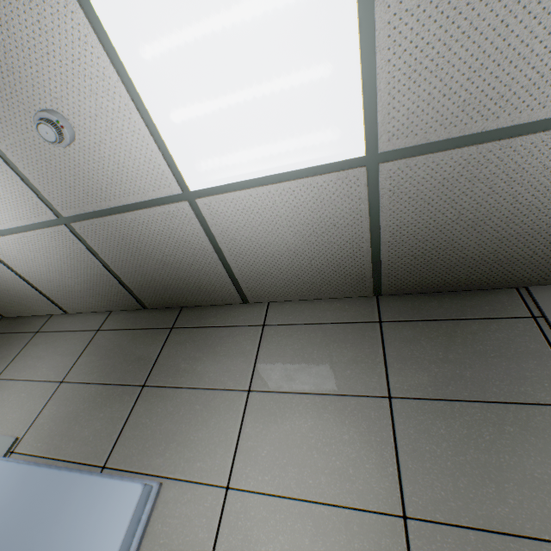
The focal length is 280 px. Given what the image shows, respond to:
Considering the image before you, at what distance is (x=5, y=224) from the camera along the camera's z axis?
79.0 inches

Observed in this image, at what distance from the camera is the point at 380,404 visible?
1.46 meters

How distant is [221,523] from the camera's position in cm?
129

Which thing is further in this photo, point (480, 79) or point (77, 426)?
point (77, 426)

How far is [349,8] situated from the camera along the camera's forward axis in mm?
943

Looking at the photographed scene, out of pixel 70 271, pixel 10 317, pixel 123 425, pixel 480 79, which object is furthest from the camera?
pixel 10 317

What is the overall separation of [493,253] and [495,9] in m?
1.11

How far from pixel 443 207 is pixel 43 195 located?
7.82 feet

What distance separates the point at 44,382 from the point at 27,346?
2.24 feet

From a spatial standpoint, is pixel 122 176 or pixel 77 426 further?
pixel 77 426

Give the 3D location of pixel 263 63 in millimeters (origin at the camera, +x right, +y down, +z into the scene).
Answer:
(-46, -839, 1089)

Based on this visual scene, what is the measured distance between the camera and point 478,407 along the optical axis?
1331mm

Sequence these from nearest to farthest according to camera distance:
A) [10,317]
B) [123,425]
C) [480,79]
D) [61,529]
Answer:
1. [480,79]
2. [61,529]
3. [123,425]
4. [10,317]

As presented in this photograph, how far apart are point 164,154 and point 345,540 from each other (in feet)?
6.41

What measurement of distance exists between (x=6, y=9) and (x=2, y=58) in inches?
8.3

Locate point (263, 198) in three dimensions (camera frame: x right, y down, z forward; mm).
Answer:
(-69, -426, 1522)

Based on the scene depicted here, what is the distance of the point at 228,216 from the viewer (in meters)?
1.65

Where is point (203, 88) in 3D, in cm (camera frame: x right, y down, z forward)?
(-31, -81, 118)

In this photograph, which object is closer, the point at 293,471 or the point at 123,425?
the point at 293,471

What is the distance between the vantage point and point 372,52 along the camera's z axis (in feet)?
3.36

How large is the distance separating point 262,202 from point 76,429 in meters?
1.95

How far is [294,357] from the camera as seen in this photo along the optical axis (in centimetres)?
179

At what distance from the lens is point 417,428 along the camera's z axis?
1.34 m
